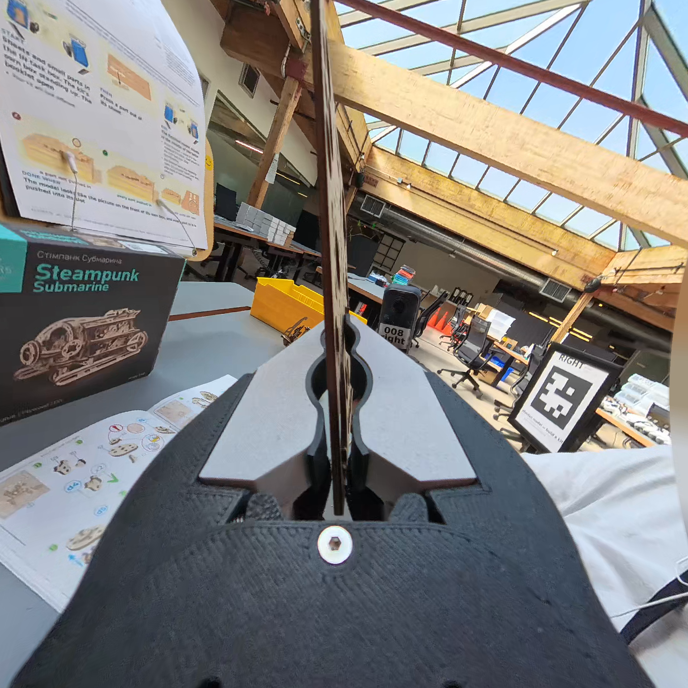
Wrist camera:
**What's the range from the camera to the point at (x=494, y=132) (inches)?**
around 148.9 inches

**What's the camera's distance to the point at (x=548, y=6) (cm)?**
around 407.7 centimeters

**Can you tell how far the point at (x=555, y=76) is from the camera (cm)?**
around 335.6 centimeters

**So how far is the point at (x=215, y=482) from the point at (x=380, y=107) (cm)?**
around 517.9 centimeters

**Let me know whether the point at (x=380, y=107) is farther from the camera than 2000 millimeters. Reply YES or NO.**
YES

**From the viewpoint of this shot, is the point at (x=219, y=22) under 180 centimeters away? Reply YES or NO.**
NO

